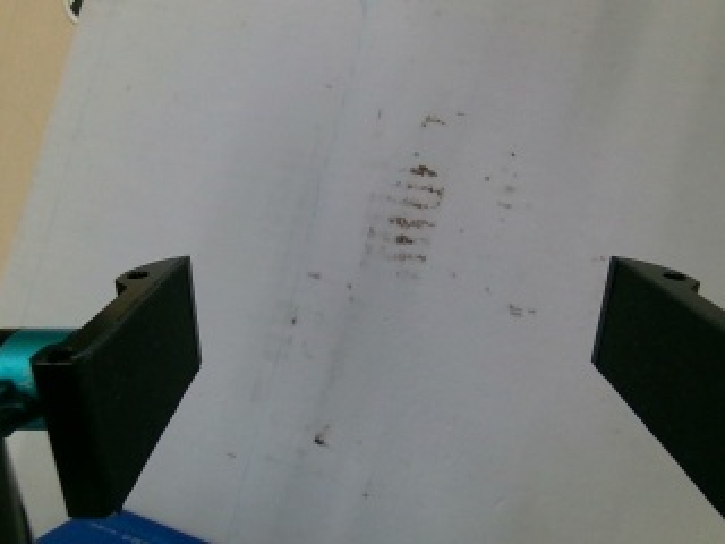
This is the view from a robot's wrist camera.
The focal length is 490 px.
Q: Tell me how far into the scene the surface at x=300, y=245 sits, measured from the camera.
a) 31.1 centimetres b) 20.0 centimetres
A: a)
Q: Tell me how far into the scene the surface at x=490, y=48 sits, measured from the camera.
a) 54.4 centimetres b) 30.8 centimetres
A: b)
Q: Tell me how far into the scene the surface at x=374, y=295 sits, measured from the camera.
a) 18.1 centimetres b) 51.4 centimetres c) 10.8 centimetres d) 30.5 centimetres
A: d)
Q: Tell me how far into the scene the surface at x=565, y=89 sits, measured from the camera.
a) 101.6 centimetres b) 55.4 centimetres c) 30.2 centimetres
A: c)
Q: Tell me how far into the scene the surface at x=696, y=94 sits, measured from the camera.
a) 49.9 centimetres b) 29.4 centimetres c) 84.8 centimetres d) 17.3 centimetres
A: b)
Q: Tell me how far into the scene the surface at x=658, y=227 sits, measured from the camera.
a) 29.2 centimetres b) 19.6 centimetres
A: a)
